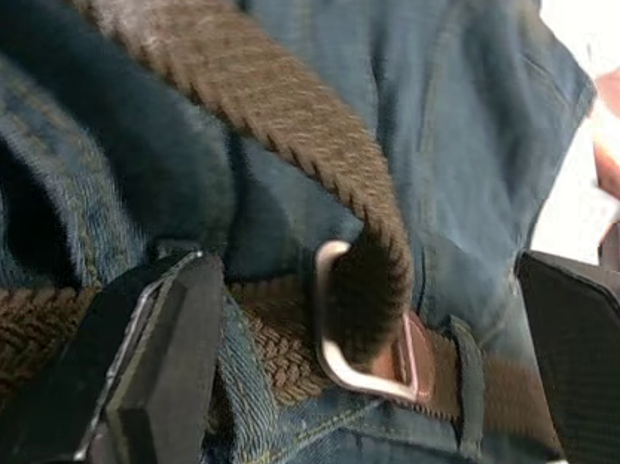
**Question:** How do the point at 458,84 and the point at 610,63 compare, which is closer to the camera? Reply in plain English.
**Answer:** The nearer one is the point at 458,84.

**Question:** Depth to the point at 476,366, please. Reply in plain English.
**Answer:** Roughly 19.3 cm.

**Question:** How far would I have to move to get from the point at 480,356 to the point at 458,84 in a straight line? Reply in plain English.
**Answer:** The distance is about 13.6 cm.

